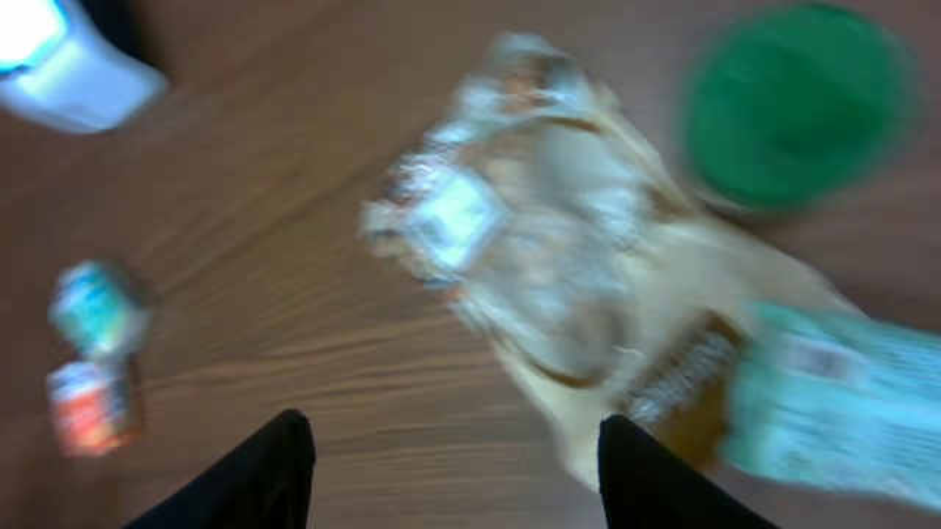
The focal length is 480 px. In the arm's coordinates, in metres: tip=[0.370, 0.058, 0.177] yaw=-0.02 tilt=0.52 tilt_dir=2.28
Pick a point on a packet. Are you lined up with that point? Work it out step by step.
Packet: pixel (834, 412)
Where the gripper would land: (579, 319)
Gap right in the picture ≈ 0.108 m
Gap up in the picture ≈ -0.033 m
Picture right, in the arm's axes = (cos(yaw), sin(yaw)) = (cos(-0.02), sin(-0.02)) = (1.000, -0.020)
Picture up, in the arm's axes = (-sin(yaw), cos(yaw)) = (0.020, 1.000)
Move = gap right × picture right + gap up × picture up = 0.108 × (1.000, -0.020) + (-0.033) × (0.020, 1.000) = (0.107, -0.035) m
Goal = tip + move = (0.370, 0.058) + (0.107, -0.035) = (0.477, 0.023) m
Length of the move = √(0.107² + (-0.035)²) = 0.113 m
Lined up (within 0.02 m)? 0.113 ≥ 0.02, so no
